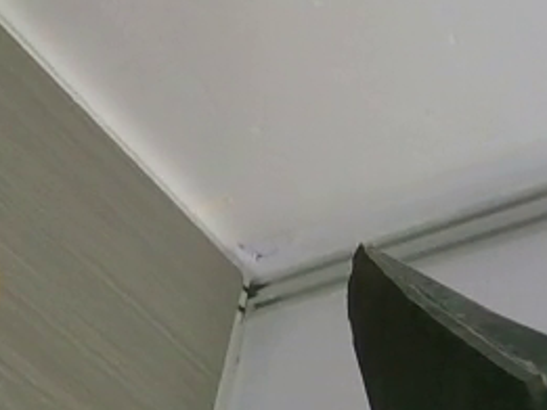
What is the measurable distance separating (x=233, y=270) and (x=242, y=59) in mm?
264

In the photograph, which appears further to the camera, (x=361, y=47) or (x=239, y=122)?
(x=239, y=122)

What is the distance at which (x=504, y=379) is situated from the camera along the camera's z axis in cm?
9.7

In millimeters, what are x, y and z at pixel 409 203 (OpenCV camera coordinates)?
(135, -2, 883)

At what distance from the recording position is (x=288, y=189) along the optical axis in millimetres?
893

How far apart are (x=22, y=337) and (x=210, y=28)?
32.9 centimetres

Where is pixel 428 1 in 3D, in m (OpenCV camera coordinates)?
(0.127, -0.172, 0.719)

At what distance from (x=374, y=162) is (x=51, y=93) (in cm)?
32.7

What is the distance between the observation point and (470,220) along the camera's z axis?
865mm

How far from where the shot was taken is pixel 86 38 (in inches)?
31.01

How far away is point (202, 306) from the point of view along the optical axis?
867 millimetres

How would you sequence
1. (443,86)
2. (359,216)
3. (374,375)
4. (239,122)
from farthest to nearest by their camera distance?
1. (359,216)
2. (239,122)
3. (443,86)
4. (374,375)

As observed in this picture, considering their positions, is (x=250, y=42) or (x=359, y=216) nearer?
(x=250, y=42)

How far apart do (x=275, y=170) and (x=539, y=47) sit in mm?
277

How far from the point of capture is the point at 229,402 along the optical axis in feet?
2.799

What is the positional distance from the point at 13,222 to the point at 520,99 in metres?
0.461

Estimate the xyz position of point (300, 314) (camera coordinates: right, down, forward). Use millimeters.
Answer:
(27, 122, 945)

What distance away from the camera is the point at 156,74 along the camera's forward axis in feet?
2.648

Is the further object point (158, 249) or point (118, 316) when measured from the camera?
point (158, 249)

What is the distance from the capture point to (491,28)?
730 mm

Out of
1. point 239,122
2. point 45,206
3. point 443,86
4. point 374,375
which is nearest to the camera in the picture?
point 374,375

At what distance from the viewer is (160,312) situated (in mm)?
808

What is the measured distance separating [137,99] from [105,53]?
60 mm
